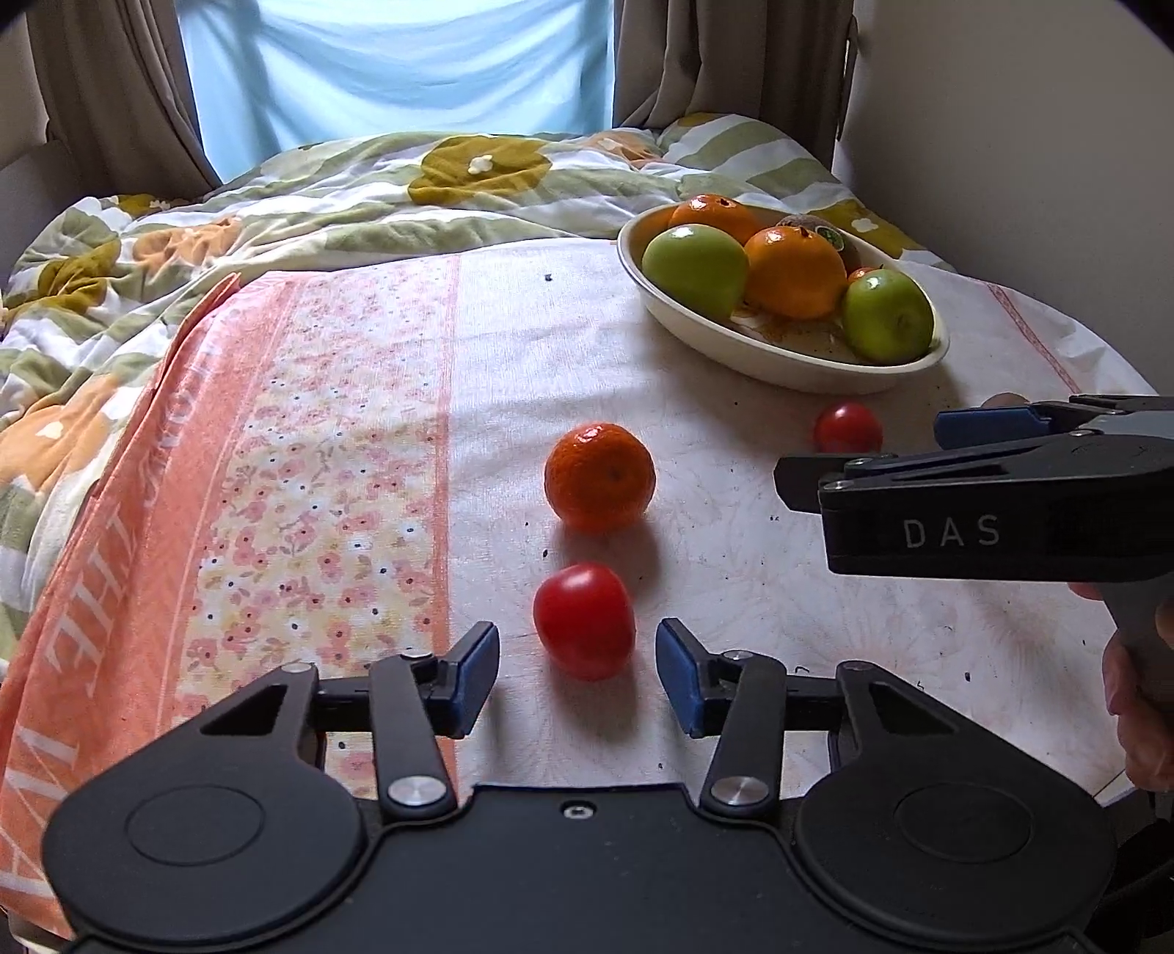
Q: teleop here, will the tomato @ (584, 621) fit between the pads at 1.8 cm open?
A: nope
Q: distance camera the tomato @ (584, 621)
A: 0.154 m
